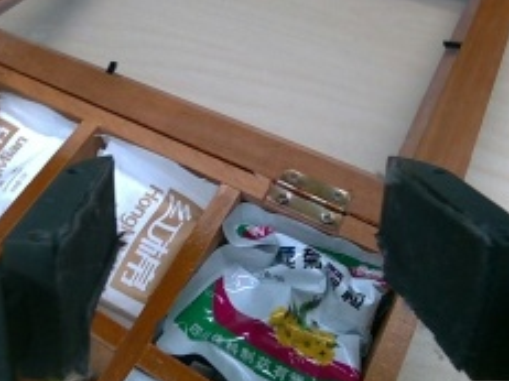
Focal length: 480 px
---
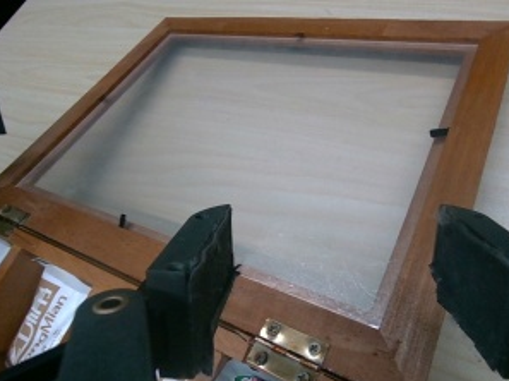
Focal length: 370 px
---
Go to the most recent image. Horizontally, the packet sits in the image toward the left.
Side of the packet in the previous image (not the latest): left.
